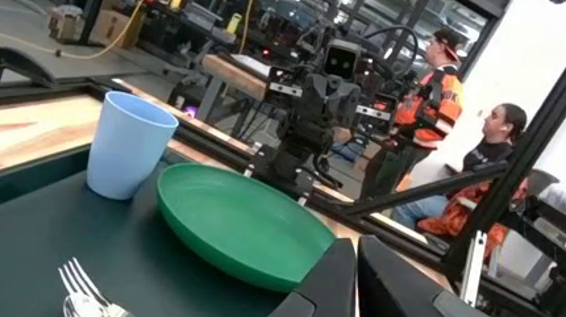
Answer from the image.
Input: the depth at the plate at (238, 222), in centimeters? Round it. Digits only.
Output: 55
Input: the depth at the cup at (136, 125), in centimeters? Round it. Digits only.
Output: 42
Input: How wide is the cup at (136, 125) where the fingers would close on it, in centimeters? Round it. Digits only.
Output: 7
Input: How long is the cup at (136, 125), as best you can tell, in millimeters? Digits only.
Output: 114
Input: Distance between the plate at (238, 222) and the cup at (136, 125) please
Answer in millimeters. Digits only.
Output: 185
